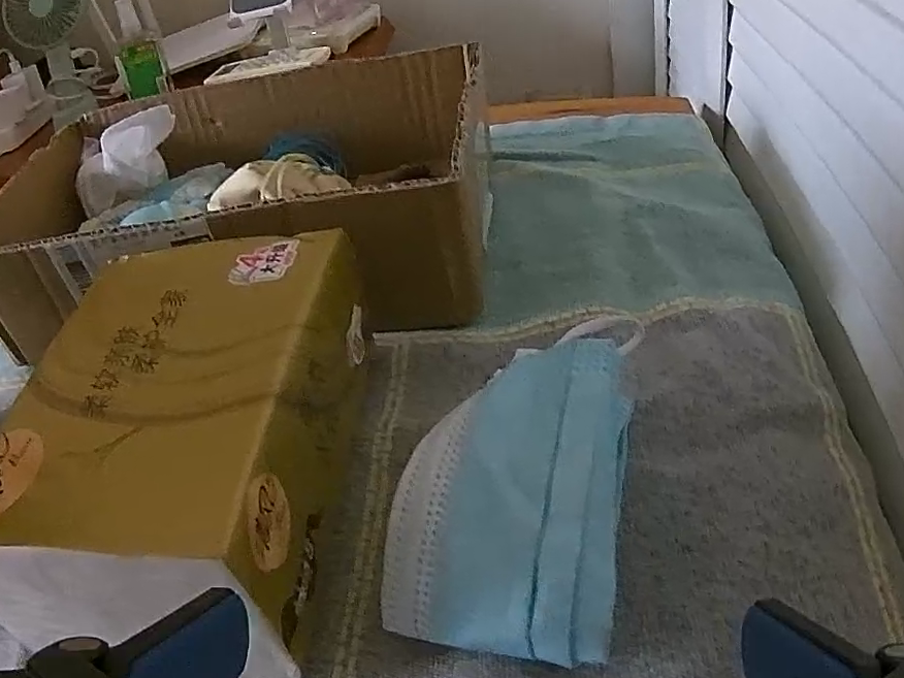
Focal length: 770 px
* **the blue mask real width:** 5.5 cm
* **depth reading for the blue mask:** 18.4 cm
